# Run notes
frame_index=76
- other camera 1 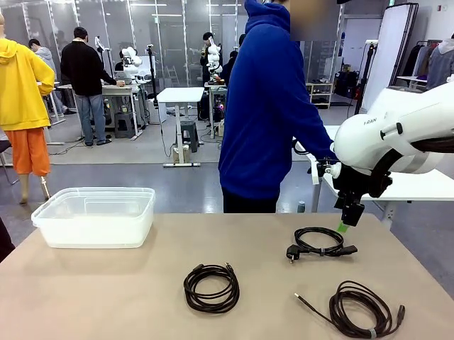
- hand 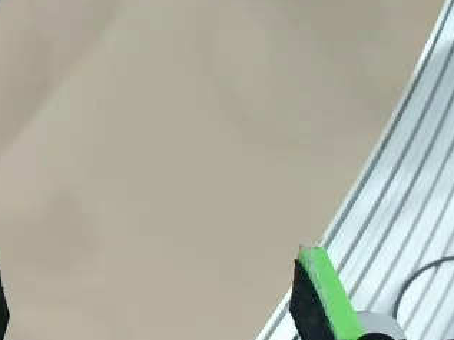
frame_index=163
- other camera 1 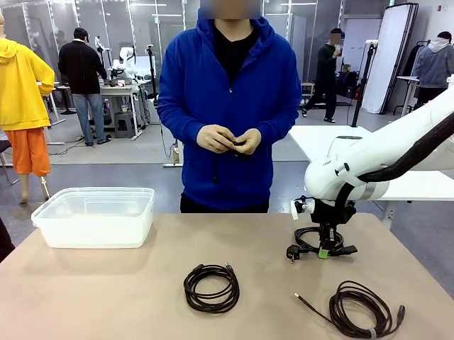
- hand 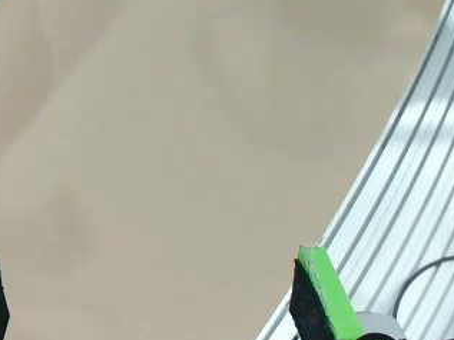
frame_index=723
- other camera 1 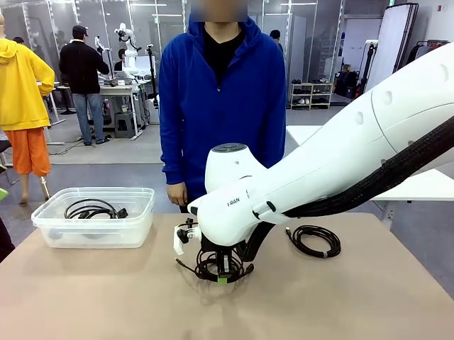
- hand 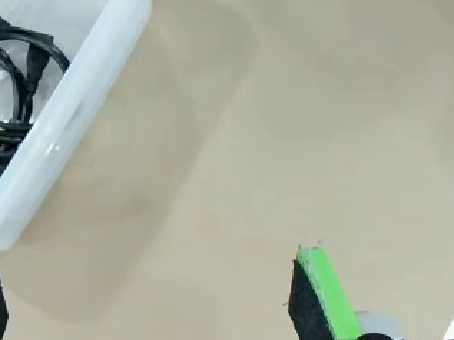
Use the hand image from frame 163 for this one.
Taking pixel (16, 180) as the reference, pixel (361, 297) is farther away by 19 centimeters.
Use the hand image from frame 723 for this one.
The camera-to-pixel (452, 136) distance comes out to 46 centimeters.
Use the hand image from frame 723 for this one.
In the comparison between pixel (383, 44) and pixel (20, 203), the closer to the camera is pixel (20, 203).
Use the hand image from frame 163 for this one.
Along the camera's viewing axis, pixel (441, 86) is 70 centimeters out.
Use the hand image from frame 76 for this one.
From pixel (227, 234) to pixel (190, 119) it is 11 centimeters.
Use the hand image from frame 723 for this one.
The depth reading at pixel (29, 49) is 46 centimeters.
